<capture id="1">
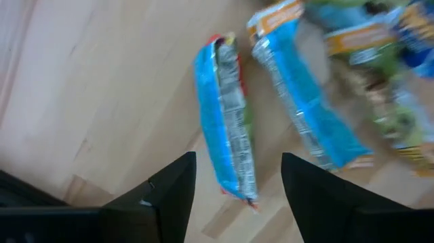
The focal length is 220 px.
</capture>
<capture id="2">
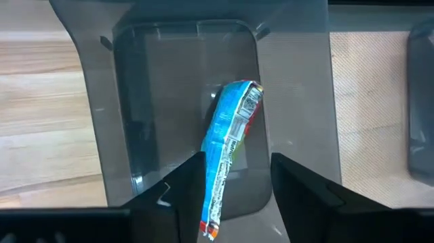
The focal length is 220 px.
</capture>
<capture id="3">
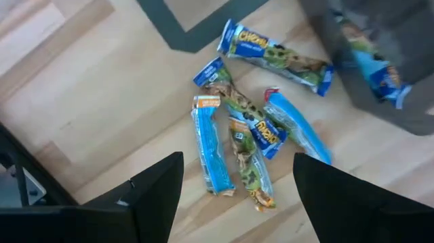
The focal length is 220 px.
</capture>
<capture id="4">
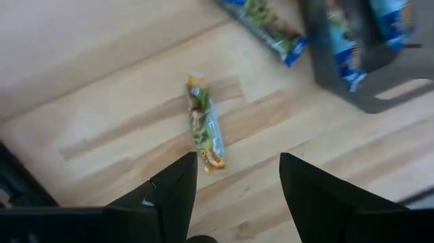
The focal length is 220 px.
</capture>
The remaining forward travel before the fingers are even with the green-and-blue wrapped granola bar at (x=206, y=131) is 145 mm.
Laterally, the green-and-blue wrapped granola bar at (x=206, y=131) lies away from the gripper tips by 26 mm to the left.
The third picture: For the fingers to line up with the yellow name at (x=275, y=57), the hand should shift 50 mm to the right.
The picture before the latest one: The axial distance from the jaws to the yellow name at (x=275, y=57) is 150 mm.
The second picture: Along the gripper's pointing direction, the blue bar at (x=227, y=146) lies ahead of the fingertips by 53 mm.
